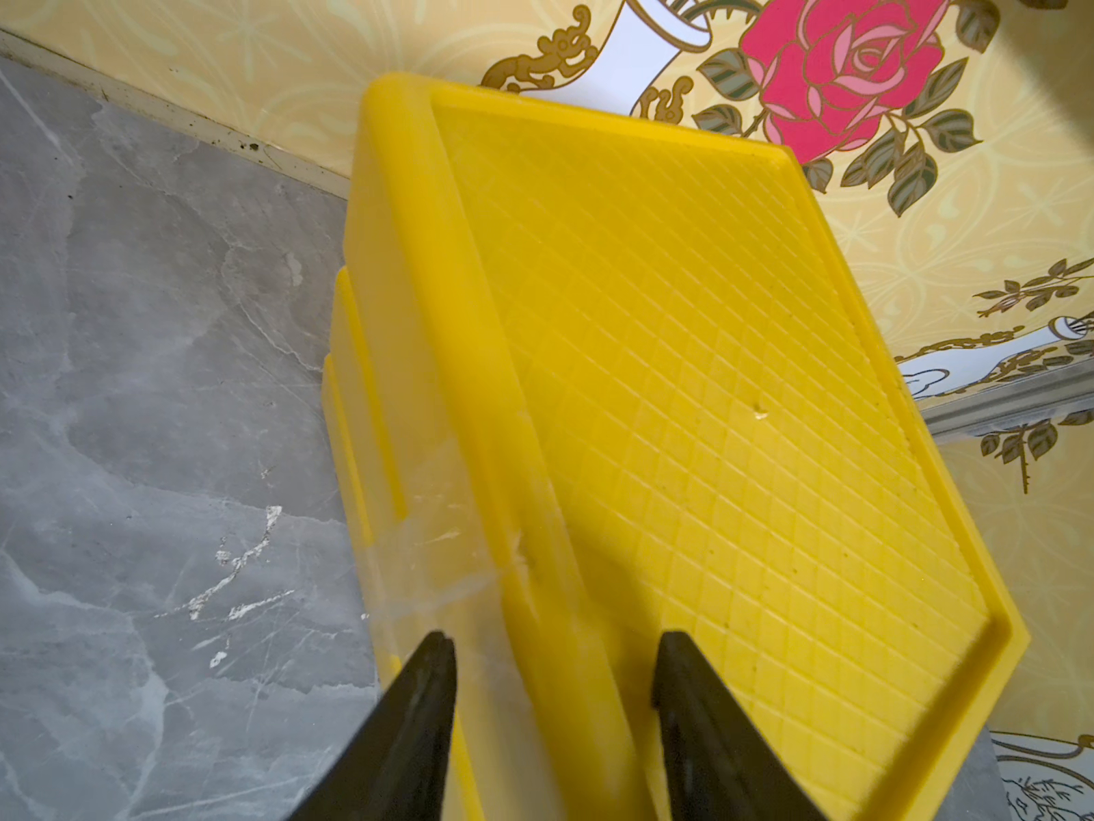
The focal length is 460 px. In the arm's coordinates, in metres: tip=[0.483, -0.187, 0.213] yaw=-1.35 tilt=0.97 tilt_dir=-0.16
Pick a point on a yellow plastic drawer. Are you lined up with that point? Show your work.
Yellow plastic drawer: at (633, 442)
Going straight down, the gripper lands at: (548, 657)
Offset right in the image ≈ 0.020 m
Offset up in the image ≈ 0.044 m
Image right, in the arm's axes = (cos(yaw), sin(yaw)) = (cos(-1.35), sin(-1.35)) = (0.219, -0.976)
Image up, in the arm's axes = (-sin(yaw), cos(yaw)) = (0.976, 0.219)
Move = offset right * image right + offset up * image up = 0.020 * (0.219, -0.976) + 0.044 * (0.976, 0.219) = (0.047, -0.010) m
Target = tip + move = (0.483, -0.187) + (0.047, -0.010) = (0.530, -0.197) m
Distance to move = sqrt(0.047^2 + (-0.010)^2) = 0.048 m
Lined up (within 0.02 m)? 0.048 >= 0.02, so no
